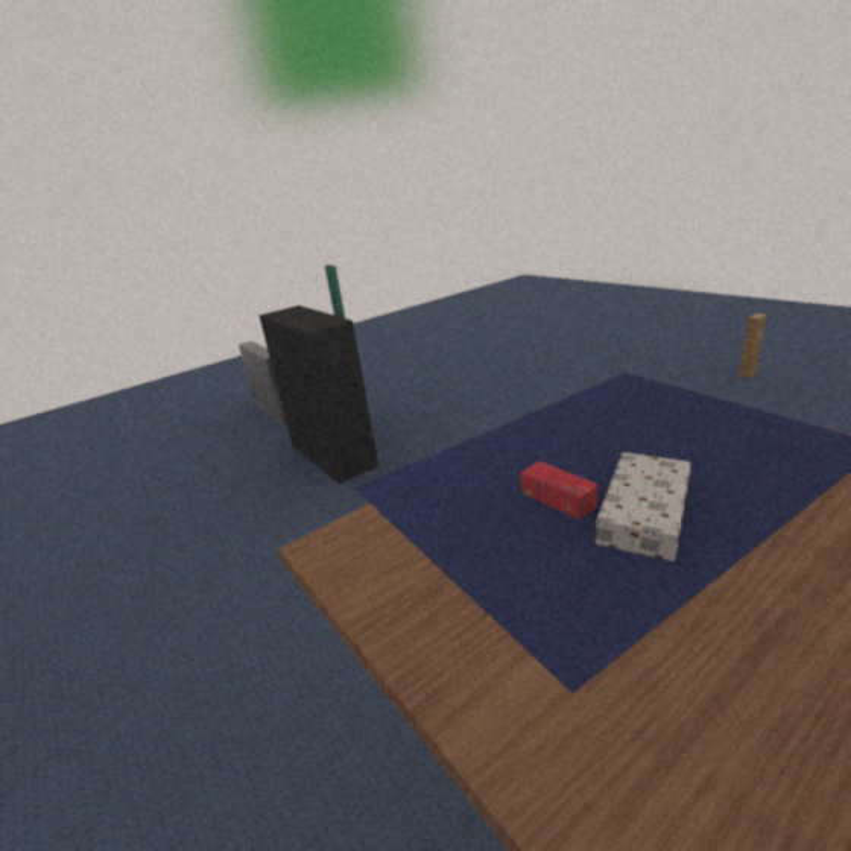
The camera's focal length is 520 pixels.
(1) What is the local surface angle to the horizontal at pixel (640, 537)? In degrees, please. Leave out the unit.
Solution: 89
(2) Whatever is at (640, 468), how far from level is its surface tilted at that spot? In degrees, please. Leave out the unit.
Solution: 0
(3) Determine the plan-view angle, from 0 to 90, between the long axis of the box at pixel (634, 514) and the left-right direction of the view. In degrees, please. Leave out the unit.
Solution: 61
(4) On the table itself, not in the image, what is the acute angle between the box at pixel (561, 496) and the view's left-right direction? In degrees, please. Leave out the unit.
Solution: 49
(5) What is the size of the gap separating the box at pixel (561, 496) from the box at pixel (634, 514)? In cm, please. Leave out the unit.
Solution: 1.5
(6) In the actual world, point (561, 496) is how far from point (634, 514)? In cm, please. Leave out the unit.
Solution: 9.8
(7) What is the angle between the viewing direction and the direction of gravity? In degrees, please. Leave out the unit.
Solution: 64
